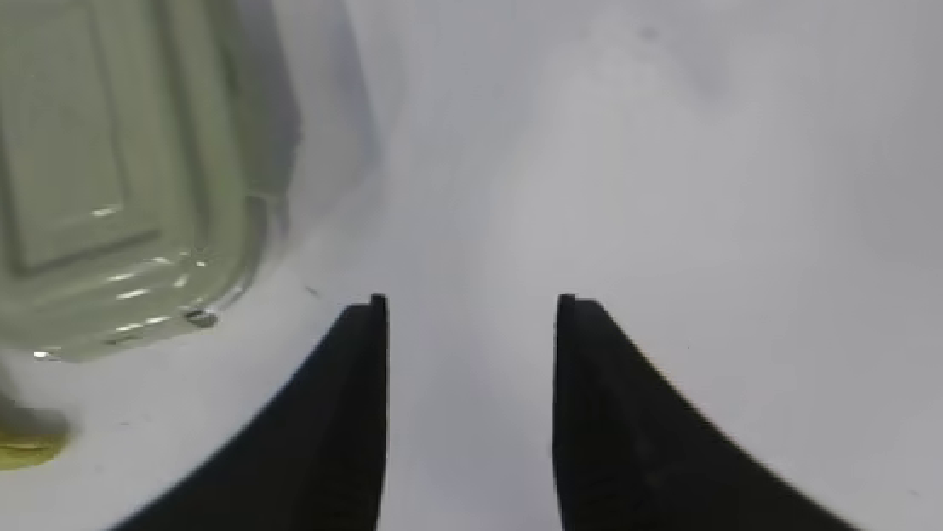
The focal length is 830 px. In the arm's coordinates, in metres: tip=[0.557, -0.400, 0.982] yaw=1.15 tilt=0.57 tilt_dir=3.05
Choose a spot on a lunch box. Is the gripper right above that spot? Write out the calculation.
Lunch box: pixel (87, 130)
Where the gripper would land: (557, 309)
Error right in the image ≈ -0.143 m
Error up in the image ≈ 0.059 m
Image right, in the arm's axes = (cos(yaw), sin(yaw)) = (cos(1.15), sin(1.15)) = (0.408, 0.913)
Image up, in the arm's axes = (-sin(yaw), cos(yaw)) = (-0.913, 0.408)
Move = error right * image right + error up * image up = -0.143 * (0.408, 0.913) + 0.059 * (-0.913, 0.408) = (-0.112, -0.106) m
Goal = tip + move = (0.557, -0.400) + (-0.112, -0.106) = (0.445, -0.506) m
Length of the move = sqrt((-0.112)^2 + (-0.106)^2) = 0.154 m
Lined up (within 0.02 m)? 0.154 >= 0.02, so no
